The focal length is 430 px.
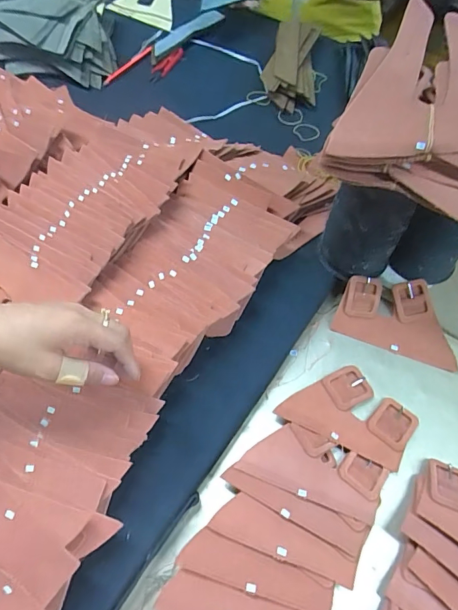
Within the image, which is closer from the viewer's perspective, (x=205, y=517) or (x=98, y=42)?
(x=205, y=517)

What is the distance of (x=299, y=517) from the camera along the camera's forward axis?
418mm

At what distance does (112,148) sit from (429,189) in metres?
0.417

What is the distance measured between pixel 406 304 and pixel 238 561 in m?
0.360

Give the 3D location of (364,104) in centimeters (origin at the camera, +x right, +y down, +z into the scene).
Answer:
(12.1, -17.8, 37.6)

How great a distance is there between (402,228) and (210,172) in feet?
0.829

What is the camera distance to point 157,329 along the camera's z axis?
452 millimetres

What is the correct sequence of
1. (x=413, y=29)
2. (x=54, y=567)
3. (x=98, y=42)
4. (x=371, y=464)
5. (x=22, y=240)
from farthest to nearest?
1. (x=98, y=42)
2. (x=22, y=240)
3. (x=371, y=464)
4. (x=413, y=29)
5. (x=54, y=567)

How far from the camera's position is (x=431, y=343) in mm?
532

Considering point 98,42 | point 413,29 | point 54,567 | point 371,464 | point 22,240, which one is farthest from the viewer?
point 98,42

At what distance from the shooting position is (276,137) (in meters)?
0.704

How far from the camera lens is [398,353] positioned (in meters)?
0.531

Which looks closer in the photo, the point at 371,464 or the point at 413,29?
the point at 413,29

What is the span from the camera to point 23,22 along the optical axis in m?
0.732

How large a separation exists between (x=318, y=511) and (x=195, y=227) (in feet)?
1.145

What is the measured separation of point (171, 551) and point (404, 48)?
532 mm

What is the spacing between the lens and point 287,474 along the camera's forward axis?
0.440m

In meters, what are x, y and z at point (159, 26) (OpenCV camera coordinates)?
(-0.134, -0.544, 0.849)

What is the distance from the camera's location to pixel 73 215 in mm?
518

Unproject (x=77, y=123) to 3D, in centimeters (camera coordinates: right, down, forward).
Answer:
(-22.4, -26.8, 64.7)

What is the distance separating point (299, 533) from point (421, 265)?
0.348 meters

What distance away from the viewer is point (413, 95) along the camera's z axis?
38.1 cm

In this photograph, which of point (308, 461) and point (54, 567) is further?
point (308, 461)
